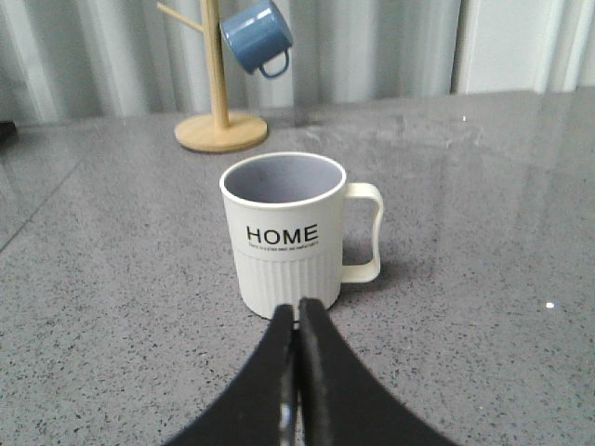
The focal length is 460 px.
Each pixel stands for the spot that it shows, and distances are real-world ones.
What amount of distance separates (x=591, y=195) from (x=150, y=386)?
438 millimetres

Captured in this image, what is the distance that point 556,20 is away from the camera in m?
0.702

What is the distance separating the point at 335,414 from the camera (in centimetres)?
6.7

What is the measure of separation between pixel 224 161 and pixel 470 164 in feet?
0.964

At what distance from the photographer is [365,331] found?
31.2 centimetres

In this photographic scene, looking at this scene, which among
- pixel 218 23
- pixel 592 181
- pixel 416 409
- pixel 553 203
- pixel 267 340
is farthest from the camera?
pixel 218 23

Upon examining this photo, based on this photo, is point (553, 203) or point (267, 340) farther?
point (553, 203)

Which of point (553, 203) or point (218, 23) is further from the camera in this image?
point (218, 23)

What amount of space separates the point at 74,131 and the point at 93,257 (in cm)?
36.4

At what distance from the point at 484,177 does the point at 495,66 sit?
13.34 inches

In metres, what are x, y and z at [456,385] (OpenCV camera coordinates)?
(0.095, 0.102, 0.271)

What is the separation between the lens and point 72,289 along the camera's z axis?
0.363 m

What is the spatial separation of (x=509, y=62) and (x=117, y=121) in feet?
2.081

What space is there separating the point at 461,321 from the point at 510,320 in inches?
1.31

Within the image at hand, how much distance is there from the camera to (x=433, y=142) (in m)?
0.592

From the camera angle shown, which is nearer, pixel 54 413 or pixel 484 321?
pixel 54 413

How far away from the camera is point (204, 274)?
0.373 metres

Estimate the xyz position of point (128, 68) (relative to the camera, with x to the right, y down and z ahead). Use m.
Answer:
(-0.260, -0.226, 0.723)

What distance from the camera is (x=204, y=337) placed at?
0.313 m

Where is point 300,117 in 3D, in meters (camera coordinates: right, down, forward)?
(0.009, -0.146, 0.706)

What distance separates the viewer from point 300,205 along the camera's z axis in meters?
0.272

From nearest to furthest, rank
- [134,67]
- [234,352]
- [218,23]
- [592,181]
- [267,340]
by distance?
1. [267,340]
2. [234,352]
3. [592,181]
4. [218,23]
5. [134,67]

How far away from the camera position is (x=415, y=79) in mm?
777
